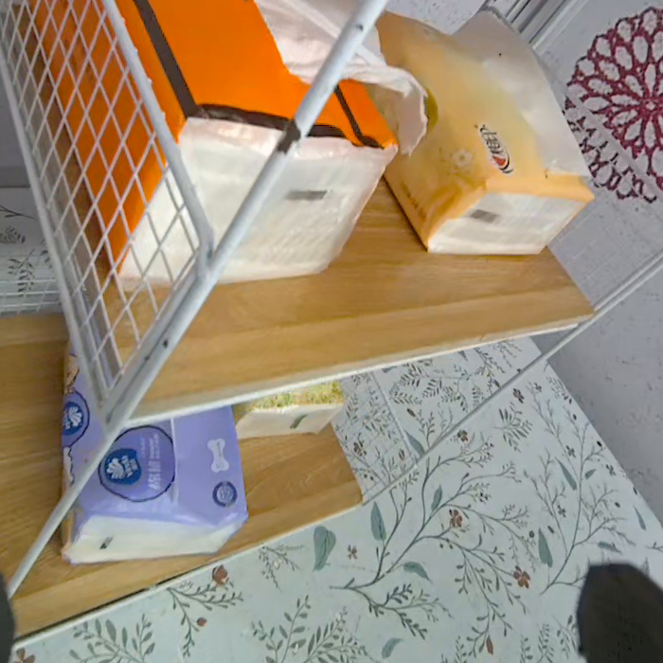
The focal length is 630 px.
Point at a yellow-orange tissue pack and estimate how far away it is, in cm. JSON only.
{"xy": [491, 187], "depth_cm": 29.7}
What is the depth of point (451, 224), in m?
0.31
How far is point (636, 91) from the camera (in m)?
0.76
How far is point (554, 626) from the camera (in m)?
0.55
